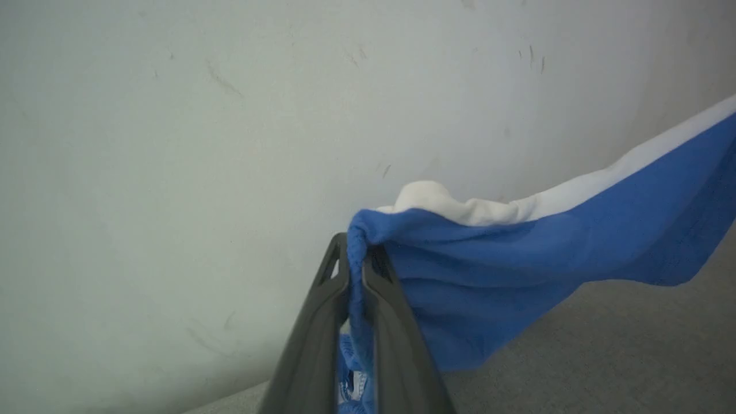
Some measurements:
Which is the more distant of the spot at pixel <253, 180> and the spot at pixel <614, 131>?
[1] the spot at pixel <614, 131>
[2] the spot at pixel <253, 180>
1

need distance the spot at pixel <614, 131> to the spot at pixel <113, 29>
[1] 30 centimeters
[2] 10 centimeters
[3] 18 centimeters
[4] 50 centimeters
4

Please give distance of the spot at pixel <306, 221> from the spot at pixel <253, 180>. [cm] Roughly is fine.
6 centimeters

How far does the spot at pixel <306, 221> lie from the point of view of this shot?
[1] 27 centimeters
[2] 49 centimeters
1

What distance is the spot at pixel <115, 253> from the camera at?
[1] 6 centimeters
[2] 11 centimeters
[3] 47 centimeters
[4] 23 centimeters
4

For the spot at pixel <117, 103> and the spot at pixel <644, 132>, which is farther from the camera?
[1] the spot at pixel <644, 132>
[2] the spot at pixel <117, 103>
1

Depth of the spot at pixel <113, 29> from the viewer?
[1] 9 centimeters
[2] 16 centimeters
2

